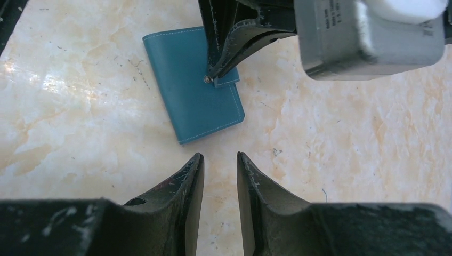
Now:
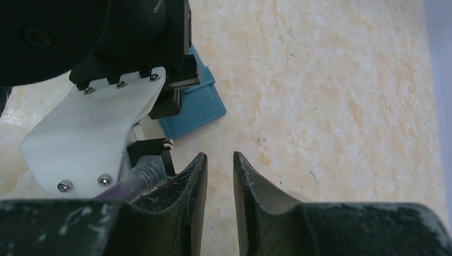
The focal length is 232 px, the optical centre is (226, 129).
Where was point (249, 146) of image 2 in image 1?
[263, 156]
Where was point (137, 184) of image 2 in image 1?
moved
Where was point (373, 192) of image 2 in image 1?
hidden
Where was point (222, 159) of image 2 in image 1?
[233, 169]
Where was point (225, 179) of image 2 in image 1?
[233, 191]
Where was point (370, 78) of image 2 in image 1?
[399, 92]
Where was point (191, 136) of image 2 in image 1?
[203, 140]
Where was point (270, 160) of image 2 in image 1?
[283, 173]
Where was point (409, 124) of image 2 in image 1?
[428, 146]
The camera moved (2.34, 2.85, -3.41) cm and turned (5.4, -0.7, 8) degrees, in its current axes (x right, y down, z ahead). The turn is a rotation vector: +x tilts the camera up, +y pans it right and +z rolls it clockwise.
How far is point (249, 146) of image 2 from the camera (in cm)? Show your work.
In image 1: (263, 156)
Lens distortion: small
Corrected for the turn = (263, 156) rotated by (-5.4, 0.7, -8) degrees = (271, 173)
Parallax in y = 173 - 146 = 27 px
Pixels from centre = 173 - 129 = 44 px
Depth = (focal length * move down - pixels from centre * move ahead) / parallax = (232 * 2.85 - 44 * (-3.41)) / 27 = (661.2 - (-150.04)) / 27 = 811.24 / 27 = 30.0 cm
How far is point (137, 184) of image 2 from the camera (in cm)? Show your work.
In image 1: it moved, so can't triangulate
Estimated depth ~ 9.6 cm
